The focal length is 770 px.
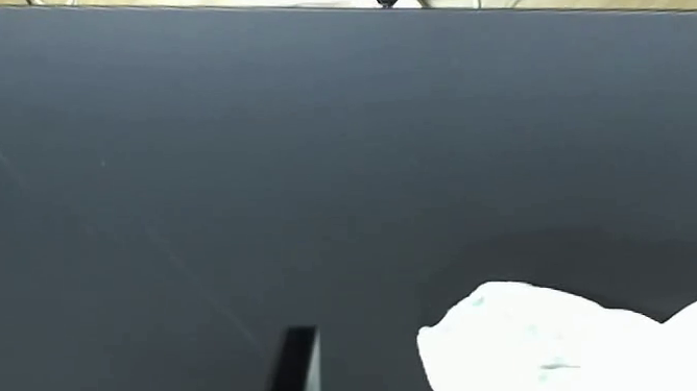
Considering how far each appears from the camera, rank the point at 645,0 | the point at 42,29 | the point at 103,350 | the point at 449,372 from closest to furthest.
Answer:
the point at 449,372, the point at 42,29, the point at 103,350, the point at 645,0

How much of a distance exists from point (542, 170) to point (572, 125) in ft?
0.110

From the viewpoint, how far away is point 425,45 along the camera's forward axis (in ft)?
1.608

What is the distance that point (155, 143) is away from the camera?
57.1 cm

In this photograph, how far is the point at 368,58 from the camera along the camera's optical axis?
50.3cm

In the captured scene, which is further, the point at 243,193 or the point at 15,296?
the point at 15,296

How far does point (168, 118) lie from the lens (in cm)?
56.2

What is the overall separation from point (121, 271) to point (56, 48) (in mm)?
172

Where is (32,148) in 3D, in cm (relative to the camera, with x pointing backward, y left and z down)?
(-60.7, 24.2, -3.5)

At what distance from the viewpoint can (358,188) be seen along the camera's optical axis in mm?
528

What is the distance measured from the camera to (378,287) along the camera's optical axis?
21.29 inches

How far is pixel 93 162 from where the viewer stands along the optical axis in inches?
23.34

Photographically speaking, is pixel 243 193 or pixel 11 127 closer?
pixel 243 193

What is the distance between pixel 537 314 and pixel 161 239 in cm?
28.7

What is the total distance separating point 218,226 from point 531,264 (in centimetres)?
22.9

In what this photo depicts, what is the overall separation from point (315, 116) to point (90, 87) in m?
0.175

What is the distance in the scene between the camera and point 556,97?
0.471 metres

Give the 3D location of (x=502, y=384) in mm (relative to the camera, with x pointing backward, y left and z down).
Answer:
(-518, -107, 131)

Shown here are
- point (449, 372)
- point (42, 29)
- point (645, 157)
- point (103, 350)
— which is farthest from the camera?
point (103, 350)

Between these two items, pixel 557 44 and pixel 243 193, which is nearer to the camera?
pixel 557 44

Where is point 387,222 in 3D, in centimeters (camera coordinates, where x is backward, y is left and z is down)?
(-52.6, -2.7, 1.9)

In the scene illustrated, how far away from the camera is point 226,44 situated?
53.3cm

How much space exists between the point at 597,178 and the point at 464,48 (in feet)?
0.380
